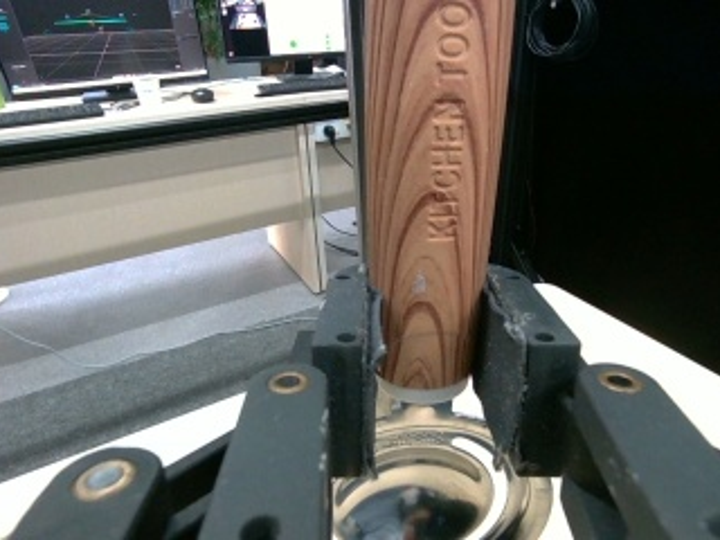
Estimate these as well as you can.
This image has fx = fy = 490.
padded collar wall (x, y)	Not visible
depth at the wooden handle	0.08 m
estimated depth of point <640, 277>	1.01 m
